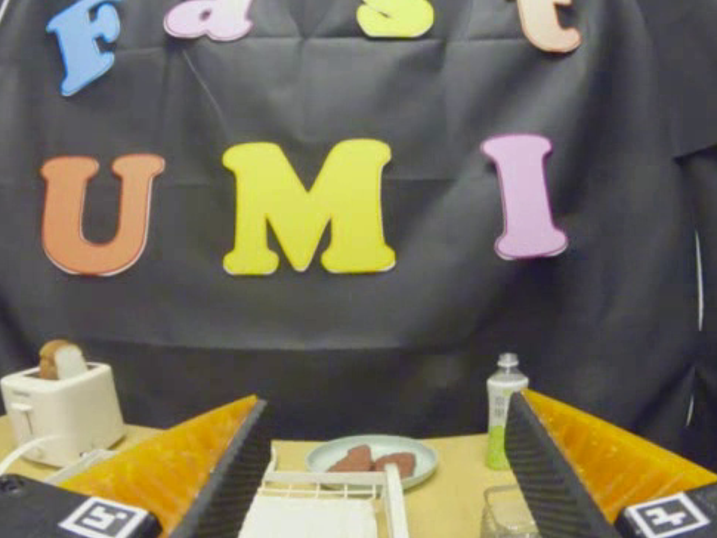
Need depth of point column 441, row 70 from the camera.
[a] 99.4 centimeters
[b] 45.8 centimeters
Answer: [a] 99.4 centimeters
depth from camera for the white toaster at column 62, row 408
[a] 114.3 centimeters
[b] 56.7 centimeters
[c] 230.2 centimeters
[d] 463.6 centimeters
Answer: [b] 56.7 centimeters
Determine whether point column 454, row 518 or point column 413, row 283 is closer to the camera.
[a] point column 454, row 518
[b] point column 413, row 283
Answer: [a] point column 454, row 518
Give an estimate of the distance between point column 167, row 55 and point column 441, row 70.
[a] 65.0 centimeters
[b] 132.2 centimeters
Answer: [a] 65.0 centimeters
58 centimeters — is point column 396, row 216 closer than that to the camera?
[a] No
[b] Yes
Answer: [a] No
